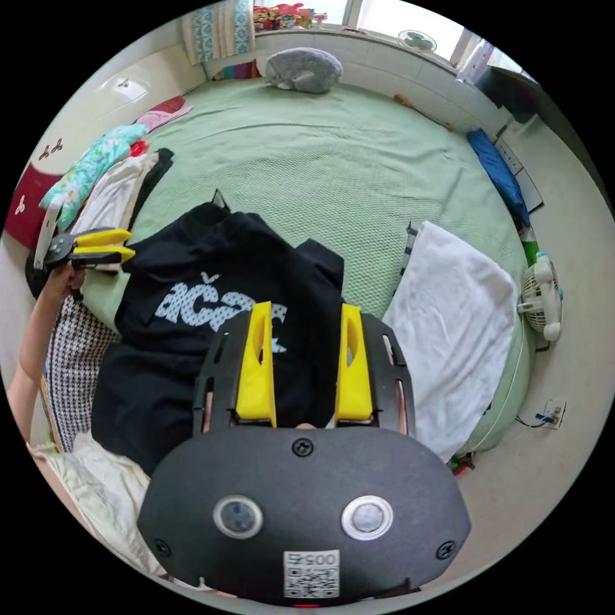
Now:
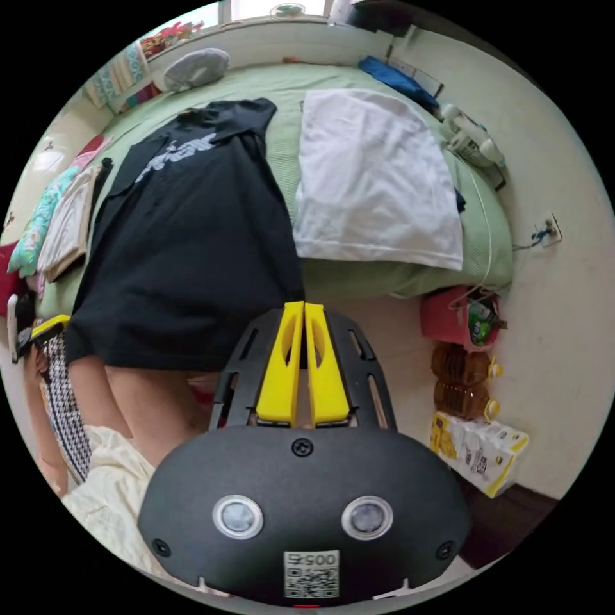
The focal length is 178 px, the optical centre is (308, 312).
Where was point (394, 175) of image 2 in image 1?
[438, 410]
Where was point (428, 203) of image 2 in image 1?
[448, 432]
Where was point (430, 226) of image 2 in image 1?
[434, 448]
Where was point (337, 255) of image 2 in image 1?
hidden
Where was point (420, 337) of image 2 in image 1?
hidden
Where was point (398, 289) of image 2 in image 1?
hidden
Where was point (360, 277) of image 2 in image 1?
hidden
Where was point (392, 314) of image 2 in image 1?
hidden
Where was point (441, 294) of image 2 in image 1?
hidden
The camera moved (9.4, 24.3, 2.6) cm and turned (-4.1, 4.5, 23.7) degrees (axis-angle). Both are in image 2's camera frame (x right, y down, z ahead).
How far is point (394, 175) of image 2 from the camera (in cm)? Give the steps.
In image 1: (438, 410)
Lens distortion: too large to triangulate
Depth by eye ≈ 19.8 cm
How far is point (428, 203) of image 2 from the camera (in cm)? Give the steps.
In image 1: (448, 432)
Lens distortion: too large to triangulate
Depth by eye ≈ 20.6 cm
